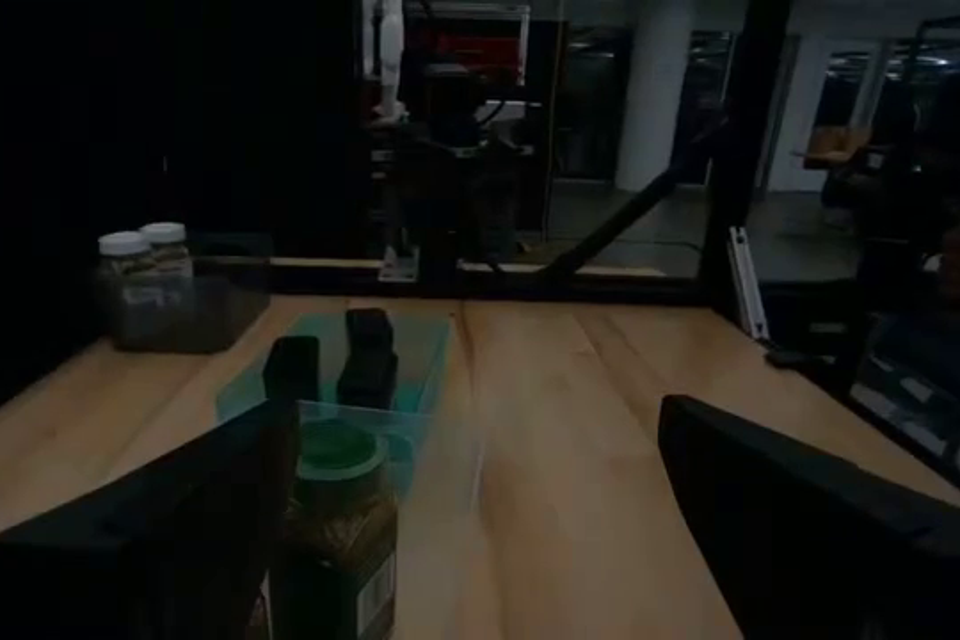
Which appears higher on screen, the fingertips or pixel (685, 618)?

the fingertips

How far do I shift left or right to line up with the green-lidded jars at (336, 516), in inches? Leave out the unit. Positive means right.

-1.8

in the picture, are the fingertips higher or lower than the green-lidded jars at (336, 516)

higher

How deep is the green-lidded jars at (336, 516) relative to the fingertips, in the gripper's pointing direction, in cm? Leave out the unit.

8.0

